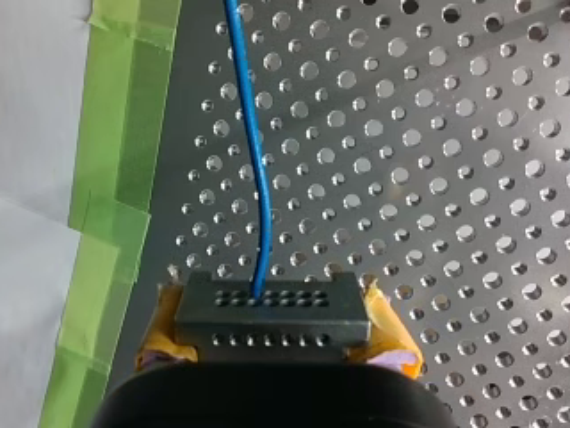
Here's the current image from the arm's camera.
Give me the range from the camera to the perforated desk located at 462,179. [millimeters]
about 277 mm
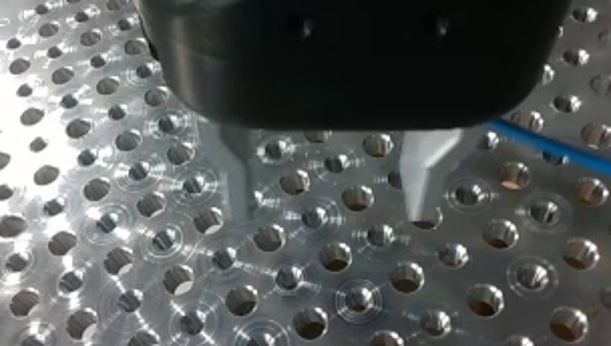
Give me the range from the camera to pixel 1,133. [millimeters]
about 213 mm
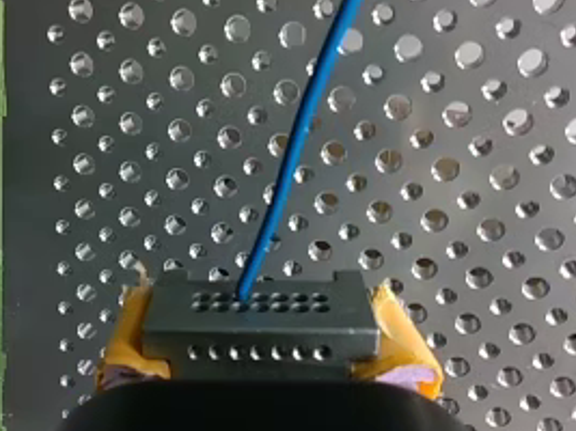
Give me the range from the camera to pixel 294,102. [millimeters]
about 237 mm
